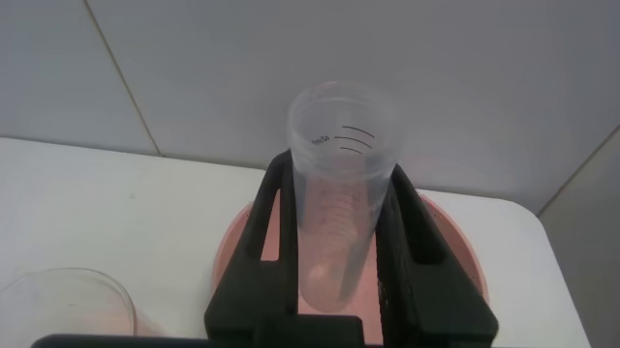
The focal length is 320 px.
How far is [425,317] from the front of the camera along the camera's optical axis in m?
0.064

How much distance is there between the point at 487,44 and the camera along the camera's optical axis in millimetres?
206

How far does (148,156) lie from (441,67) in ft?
1.003

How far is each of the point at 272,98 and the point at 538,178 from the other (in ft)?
0.809

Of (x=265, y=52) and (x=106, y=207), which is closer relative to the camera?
(x=265, y=52)

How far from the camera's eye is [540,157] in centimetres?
26.3

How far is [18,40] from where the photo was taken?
0.269 meters

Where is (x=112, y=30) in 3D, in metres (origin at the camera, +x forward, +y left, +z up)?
(0.246, 0.154, 0.116)

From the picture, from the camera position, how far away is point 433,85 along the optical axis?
0.234 meters

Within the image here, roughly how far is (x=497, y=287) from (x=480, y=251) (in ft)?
0.105

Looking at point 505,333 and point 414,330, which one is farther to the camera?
point 505,333

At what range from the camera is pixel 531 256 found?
10.37 inches

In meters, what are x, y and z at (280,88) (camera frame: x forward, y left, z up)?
(0.259, 0.022, 0.073)

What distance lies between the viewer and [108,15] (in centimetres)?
23.8

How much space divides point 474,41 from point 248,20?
0.154 metres

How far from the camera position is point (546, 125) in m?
0.240

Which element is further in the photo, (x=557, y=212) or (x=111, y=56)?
(x=557, y=212)

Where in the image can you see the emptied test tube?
(342, 184)
